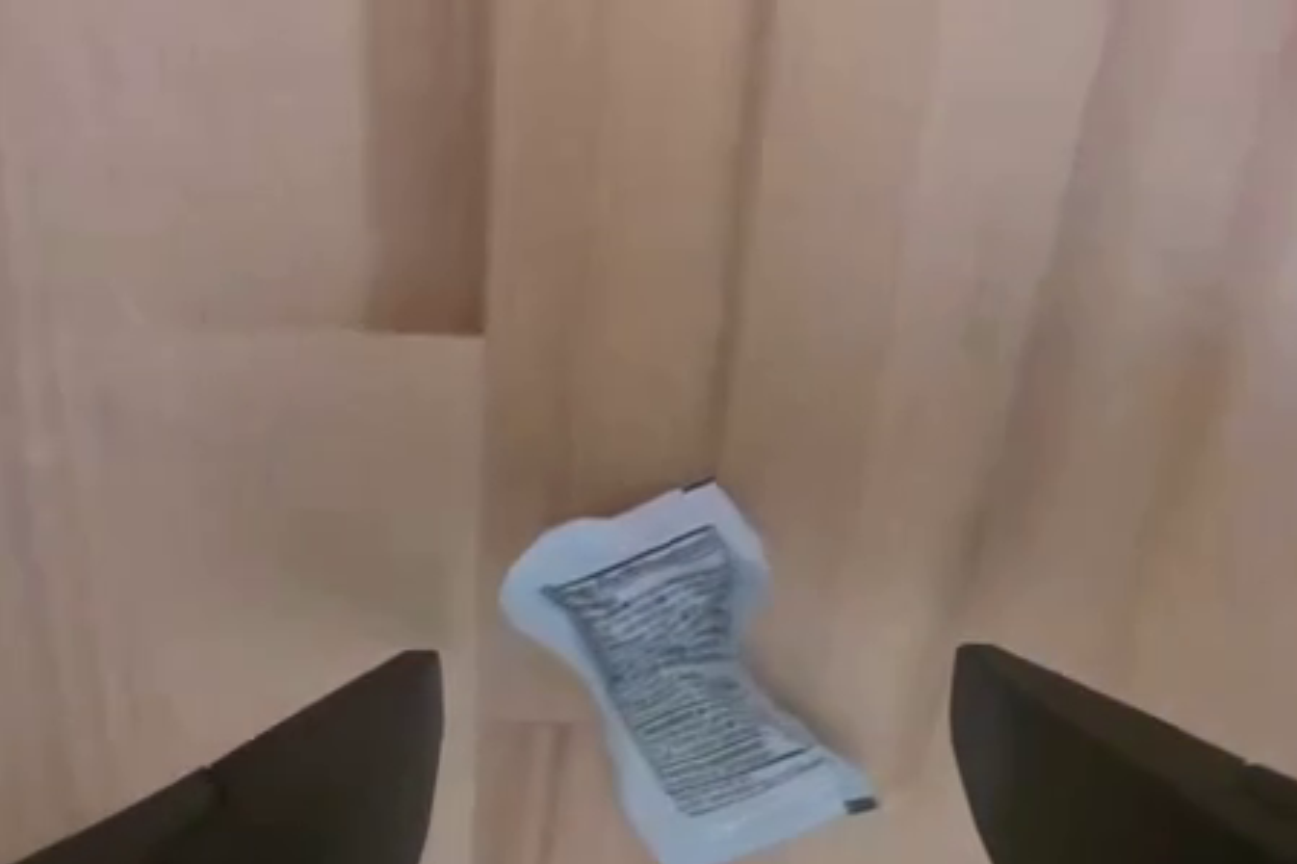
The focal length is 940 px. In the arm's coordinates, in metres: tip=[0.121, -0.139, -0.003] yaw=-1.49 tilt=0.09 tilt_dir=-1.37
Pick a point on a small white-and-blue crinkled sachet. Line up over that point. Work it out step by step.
Small white-and-blue crinkled sachet: pixel (683, 689)
Spot straight below the gripper: (694, 641)
Error right in the picture: about -0.002 m
Error up in the picture: about -0.007 m
Picture right, in the arm's axes = (cos(yaw), sin(yaw)) = (cos(-1.49), sin(-1.49)) = (0.081, -0.997)
Picture up, in the arm's axes = (-sin(yaw), cos(yaw)) = (0.997, 0.081)
Move = error right * picture right + error up * picture up = -0.002 * (0.081, -0.997) + (-0.007) * (0.997, 0.081) = (-0.007, 0.001) m
New position = tip + move = (0.121, -0.139) + (-0.007, 0.001) = (0.114, -0.138) m
Distance to move = sqrt((-0.007)^2 + 0.001^2) = 0.007 m
Lined up to begin with (within 0.02 m)? 0.007 < 0.02, so yes
